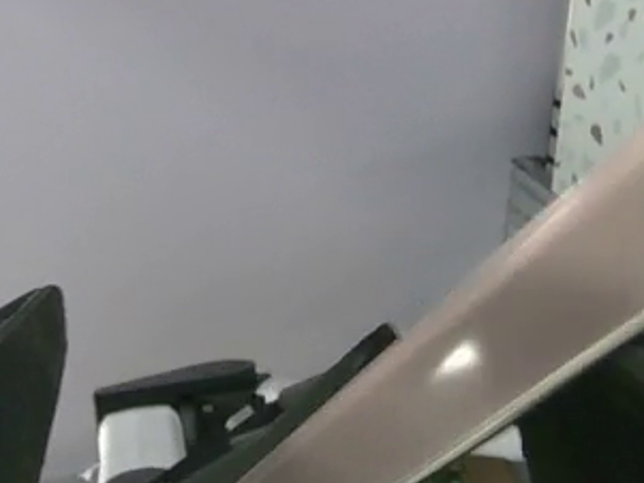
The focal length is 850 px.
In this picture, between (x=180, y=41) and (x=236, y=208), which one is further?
(x=236, y=208)

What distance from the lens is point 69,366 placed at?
0.824 m

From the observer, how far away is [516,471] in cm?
95.5

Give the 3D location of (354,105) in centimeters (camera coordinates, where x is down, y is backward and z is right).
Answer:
(-12.7, -78.4, 2.9)

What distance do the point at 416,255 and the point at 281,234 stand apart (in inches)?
5.96

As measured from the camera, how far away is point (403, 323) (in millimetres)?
916

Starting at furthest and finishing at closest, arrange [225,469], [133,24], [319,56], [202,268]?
[202,268] → [319,56] → [133,24] → [225,469]

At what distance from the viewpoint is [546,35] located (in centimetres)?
80.9

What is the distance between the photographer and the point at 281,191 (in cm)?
80.3

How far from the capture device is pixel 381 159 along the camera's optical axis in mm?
819

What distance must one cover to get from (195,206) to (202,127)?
0.256 ft

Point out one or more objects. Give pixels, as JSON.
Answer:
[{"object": "tin lid", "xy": [595, 295]}]

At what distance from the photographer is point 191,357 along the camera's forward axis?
858 mm

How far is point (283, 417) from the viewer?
21.9cm

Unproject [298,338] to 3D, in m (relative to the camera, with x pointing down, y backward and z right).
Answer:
(0.101, -0.887, -0.025)

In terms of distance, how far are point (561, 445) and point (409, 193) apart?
73.9cm

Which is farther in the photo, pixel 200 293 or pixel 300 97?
pixel 200 293

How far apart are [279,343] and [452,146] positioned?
0.881 feet
